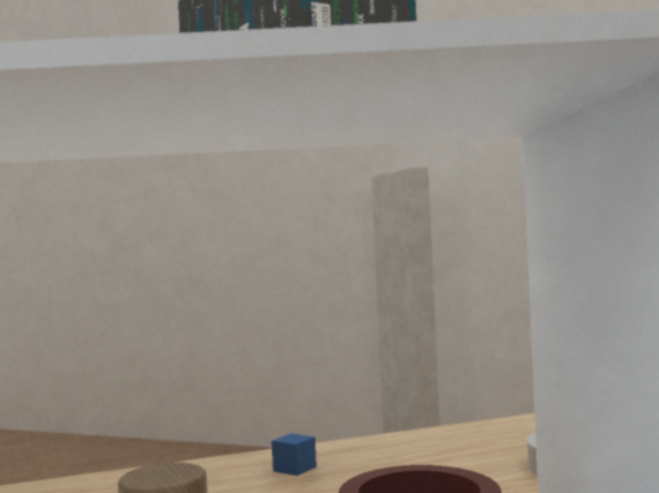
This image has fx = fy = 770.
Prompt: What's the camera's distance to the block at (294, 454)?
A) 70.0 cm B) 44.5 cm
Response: A

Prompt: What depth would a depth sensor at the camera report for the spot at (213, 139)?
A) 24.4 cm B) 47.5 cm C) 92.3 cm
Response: B

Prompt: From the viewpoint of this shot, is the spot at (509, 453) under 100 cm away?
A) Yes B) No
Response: A

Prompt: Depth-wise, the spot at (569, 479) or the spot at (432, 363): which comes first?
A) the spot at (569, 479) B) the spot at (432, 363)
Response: A

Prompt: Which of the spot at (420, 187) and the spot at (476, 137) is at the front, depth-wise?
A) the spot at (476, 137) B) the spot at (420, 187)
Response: A

